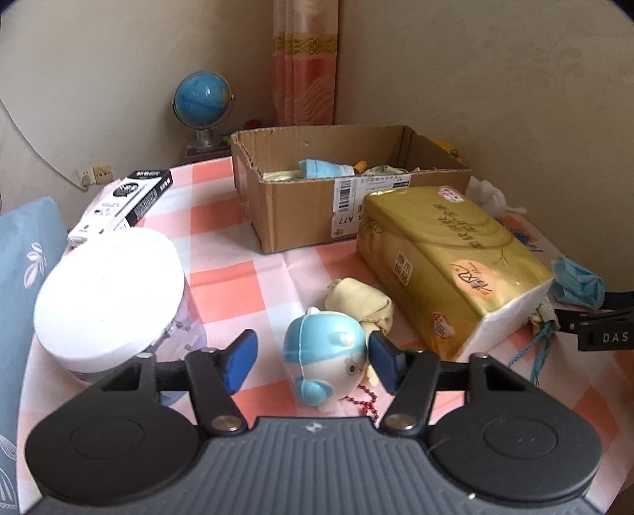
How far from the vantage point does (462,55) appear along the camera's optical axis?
0.342m

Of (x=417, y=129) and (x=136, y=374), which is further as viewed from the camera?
(x=417, y=129)

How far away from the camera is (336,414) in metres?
0.151

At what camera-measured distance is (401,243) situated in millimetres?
189

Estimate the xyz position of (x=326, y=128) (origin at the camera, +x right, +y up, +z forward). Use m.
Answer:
(0.015, 0.163, 0.322)

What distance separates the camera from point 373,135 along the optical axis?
1.137 ft

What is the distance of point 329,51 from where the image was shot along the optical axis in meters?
0.674

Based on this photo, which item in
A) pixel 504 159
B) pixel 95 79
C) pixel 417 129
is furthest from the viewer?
pixel 95 79

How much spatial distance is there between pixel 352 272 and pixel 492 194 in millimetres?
204

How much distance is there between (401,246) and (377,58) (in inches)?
23.54

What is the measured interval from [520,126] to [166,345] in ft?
1.510

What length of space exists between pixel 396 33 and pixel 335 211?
517 millimetres

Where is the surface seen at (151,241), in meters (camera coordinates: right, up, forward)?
(-0.095, 0.015, 0.154)

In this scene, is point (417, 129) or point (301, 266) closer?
point (301, 266)

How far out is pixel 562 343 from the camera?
17.9 centimetres

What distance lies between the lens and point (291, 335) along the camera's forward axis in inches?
5.83

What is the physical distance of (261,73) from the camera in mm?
986
